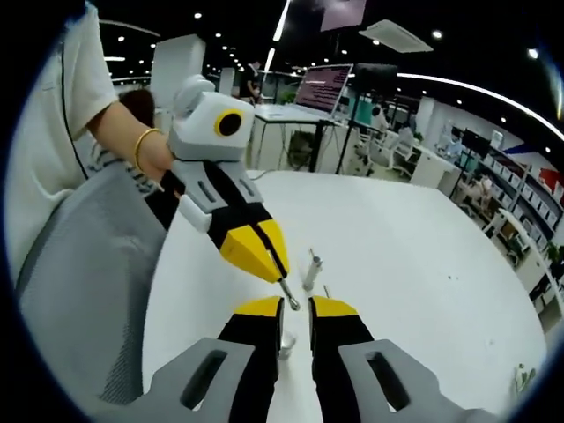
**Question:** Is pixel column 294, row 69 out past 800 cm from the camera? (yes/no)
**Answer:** no

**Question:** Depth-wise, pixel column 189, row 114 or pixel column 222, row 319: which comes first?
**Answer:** pixel column 189, row 114

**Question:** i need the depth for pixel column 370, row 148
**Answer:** 210 cm

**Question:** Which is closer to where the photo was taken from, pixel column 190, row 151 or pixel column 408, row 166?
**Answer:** pixel column 190, row 151

